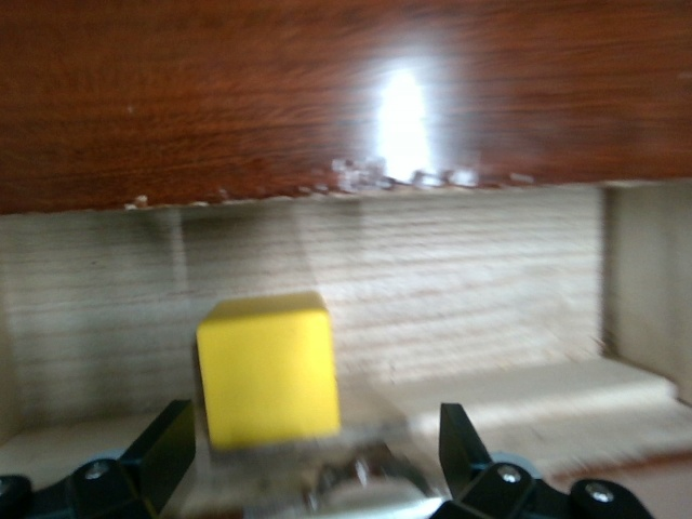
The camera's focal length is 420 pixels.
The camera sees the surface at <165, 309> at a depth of 19.8 cm.
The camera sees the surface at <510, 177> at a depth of 12.3 cm.
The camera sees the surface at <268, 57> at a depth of 11.2 cm.
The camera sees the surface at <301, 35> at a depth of 11.3 cm.
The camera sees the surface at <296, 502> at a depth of 14.6 cm.
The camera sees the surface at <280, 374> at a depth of 15.8 cm.
